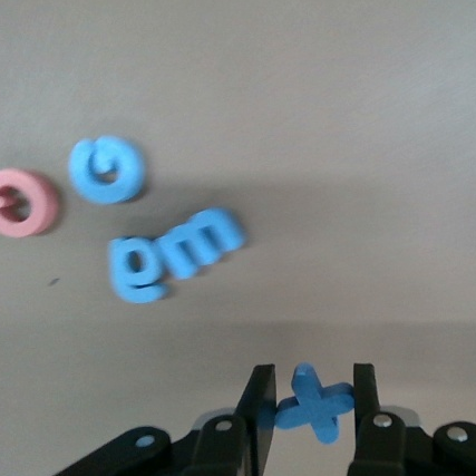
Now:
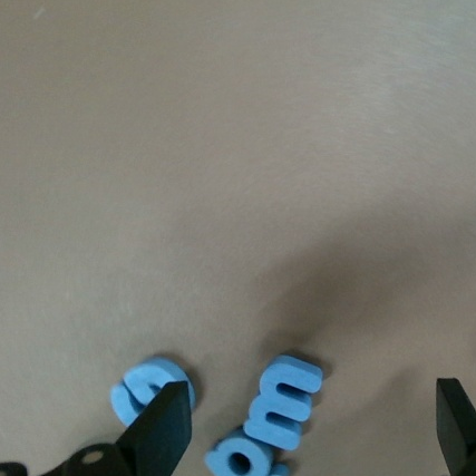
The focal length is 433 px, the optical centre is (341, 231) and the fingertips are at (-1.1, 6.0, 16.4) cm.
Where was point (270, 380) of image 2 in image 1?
[200, 220]
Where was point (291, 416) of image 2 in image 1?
[197, 256]
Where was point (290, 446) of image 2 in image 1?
[181, 276]
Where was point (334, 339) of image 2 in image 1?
[268, 226]
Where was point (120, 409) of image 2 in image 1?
[76, 160]
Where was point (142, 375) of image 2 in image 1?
[115, 146]
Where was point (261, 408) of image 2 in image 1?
[180, 234]
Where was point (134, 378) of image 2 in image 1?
[107, 145]
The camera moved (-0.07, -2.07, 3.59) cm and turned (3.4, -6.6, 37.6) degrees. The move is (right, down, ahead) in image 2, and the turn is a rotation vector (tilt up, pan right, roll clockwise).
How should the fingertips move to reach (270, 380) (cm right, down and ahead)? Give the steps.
Same point in image 1: (200, 220)
Lens distortion: small
With the camera's turn undone = (200, 220) rotated by (-3.4, 6.6, -37.6) degrees = (279, 315)
Shift in y = 315 − 380 = -65 px
Pixels from centre = 315 − 231 = 84 px
Depth = (focal length × move down − pixels from centre × move ahead) / shift = (433 × (-2.07) − 84 × 3.59) / (-65) = (-896.31 − 301.56) / (-65) = -1197.87 / (-65) = 18.4 cm
Right of the camera = (x − centre x) × depth / focal length = (270 − 341) × 18.4 / 433 = -3.0 cm
Down from the camera = (y − centre y) × depth / focal length = (380 − 231) × 18.4 / 433 = 6.3 cm
From the fingertips = (right, down, depth) − fingertips = (-3.0, 6.3, 18.4) − (-1.1, 6.0, 16.4) = (-1.9, 0.3, 2.0) cm
Would the fingertips close on that exact spot? no
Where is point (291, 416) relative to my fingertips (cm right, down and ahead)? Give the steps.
Same point in image 1: (197, 256)
Lens distortion: small
With the camera's turn undone = (197, 256) rotated by (-3.4, 6.6, -37.6) degrees = (298, 345)
Shift in y = 345 − 416 = -71 px
Pixels from centre = 345 − 231 = 114 px
Depth = (focal length × move down − pixels from centre × move ahead) / shift = (433 × (-2.07) − 114 × 3.59) / (-71) = (-896.31 − 409.26) / (-71) = -1305.57 / (-71) = 18.4 cm
Right of the camera = (x − centre x) × depth / focal length = (291 − 341) × 18.4 / 433 = -2.1 cm
Down from the camera = (y − centre y) × depth / focal length = (416 − 231) × 18.4 / 433 = 7.9 cm
From the fingertips = (right, down, depth) − fingertips = (-2.1, 7.9, 18.4) − (-1.1, 6.0, 16.4) = (-1.0, 1.9, 2.0) cm
Would the fingertips close on that exact spot? no
